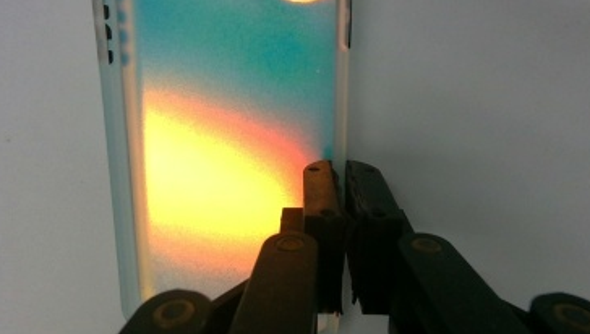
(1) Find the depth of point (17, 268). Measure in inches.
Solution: Point (17, 268) is at a depth of 5.4 inches.
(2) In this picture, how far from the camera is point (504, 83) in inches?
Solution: Point (504, 83) lies at roughly 3.7 inches from the camera.
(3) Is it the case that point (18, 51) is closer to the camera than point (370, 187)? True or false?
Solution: False
